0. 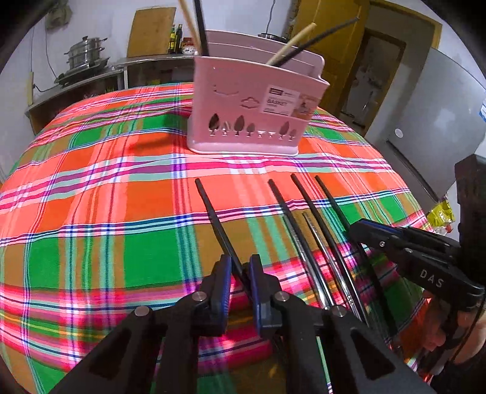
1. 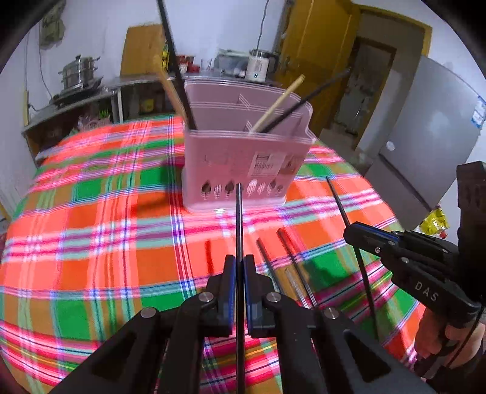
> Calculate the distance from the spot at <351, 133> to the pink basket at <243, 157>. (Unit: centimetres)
Around 404.0 cm.
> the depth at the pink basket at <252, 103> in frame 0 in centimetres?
Around 16.6 cm.
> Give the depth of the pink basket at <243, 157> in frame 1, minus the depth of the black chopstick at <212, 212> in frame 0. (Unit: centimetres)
3.5 cm.
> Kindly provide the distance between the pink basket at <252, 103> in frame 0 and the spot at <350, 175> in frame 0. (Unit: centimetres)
Around 17.2 cm.
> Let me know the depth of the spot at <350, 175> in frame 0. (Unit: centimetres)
Around 23.4 cm.
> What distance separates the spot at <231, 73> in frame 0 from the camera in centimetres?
Around 13.4 cm.
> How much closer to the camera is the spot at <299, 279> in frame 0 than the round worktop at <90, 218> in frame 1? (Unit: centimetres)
5.5 cm.
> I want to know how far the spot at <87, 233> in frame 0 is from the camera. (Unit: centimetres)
Around 11.2 cm.
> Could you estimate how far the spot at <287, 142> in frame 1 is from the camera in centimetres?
Around 18.2 cm.
